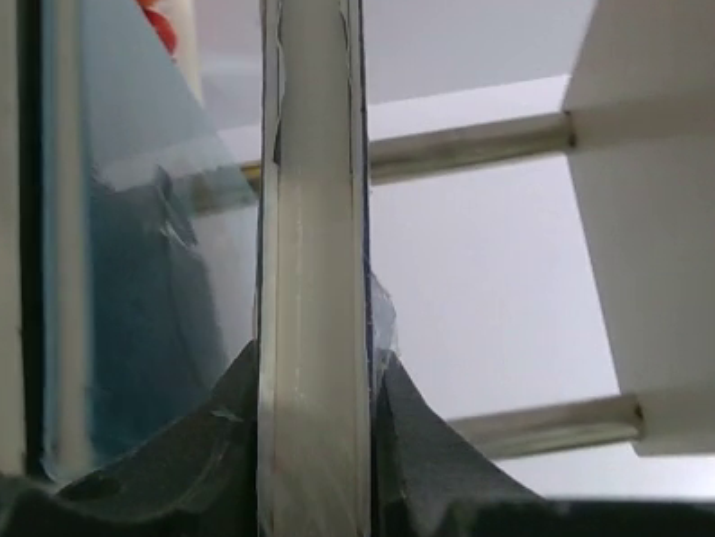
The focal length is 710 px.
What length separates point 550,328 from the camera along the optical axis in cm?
79.7

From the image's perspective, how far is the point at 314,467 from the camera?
85 mm

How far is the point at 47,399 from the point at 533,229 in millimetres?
725

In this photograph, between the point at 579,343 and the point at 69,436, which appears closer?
the point at 69,436

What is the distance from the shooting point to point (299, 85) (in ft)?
0.349

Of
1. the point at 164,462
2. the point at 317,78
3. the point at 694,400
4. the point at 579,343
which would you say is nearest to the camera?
the point at 164,462

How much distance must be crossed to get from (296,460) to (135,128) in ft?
0.496

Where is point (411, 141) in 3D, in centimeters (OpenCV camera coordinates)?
(3.0, -7.1, 39.8)

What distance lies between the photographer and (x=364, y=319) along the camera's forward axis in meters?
0.097

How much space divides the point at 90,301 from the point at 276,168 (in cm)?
7.7

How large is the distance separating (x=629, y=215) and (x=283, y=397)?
265mm

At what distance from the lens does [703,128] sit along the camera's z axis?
231mm

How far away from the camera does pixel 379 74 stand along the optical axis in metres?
0.802

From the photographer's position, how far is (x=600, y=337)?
791mm

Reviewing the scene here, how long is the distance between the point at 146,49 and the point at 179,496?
197mm

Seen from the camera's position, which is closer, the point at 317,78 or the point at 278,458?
the point at 278,458

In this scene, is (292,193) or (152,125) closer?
(292,193)

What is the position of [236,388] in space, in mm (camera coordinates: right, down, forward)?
(-19, 19, 112)

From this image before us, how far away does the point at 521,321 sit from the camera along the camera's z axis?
0.802 metres

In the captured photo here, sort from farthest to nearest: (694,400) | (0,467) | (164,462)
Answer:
(694,400)
(0,467)
(164,462)

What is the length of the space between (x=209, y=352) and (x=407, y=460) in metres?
0.171

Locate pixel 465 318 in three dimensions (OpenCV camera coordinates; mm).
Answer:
(124, 57, 808)

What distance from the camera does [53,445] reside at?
0.146 metres
